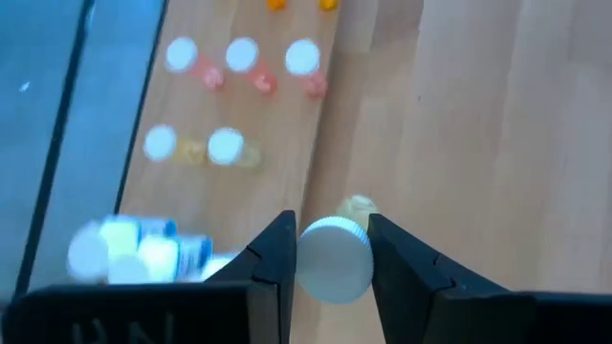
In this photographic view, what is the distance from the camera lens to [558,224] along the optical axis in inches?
11.23

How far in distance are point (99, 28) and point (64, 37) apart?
18.2cm

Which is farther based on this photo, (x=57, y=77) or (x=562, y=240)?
(x=57, y=77)

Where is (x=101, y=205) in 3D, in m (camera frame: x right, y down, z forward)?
(-0.827, 0.127, 1.227)

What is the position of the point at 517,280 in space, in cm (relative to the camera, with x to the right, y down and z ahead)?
(19.5, 9.9, 28.6)

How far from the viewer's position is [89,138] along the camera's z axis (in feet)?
4.205

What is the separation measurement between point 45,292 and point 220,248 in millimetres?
278

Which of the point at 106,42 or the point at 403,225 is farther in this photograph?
the point at 106,42

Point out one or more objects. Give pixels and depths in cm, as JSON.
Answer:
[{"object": "small cream bottle", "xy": [334, 258], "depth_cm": 9.8}]

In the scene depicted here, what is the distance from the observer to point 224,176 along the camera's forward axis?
31.3 centimetres

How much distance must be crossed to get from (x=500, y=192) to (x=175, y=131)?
339 millimetres

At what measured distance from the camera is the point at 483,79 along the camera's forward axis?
1.040 feet

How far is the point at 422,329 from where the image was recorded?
6.3 centimetres

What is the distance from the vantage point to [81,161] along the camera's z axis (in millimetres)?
1278

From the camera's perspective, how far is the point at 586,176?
11.24 inches

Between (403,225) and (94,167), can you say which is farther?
(94,167)

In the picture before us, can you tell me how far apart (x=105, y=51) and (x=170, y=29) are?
1.261 metres

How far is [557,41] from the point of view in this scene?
306 mm
